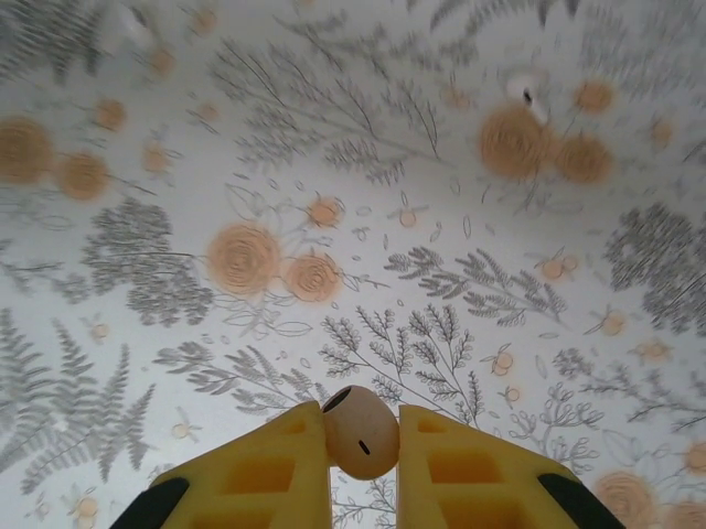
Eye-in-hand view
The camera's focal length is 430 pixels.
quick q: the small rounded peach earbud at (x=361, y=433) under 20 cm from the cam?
yes
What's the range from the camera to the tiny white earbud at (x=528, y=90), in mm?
Around 254 mm.
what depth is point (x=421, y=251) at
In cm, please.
That's 25.0 cm.
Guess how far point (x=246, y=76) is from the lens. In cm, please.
Close to 25.3 cm.
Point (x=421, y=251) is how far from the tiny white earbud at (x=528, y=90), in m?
Around 0.115 m, point to point.
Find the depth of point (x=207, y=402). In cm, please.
The depth is 24.6 cm.
